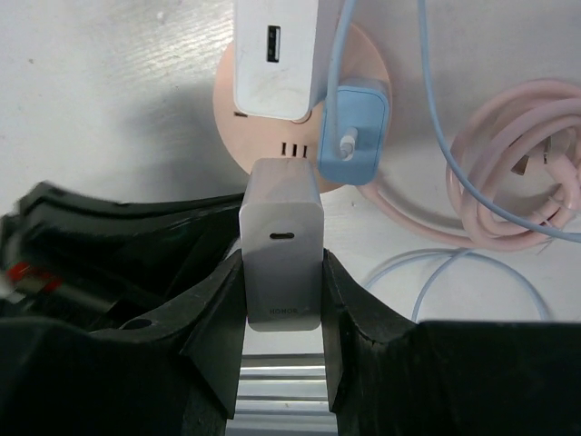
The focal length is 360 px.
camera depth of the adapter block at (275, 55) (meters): 0.133
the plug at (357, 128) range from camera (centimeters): 15.2
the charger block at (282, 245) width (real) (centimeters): 2.8
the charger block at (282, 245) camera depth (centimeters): 12.1
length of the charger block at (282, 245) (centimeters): 7.5
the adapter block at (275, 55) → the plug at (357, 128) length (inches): 1.8
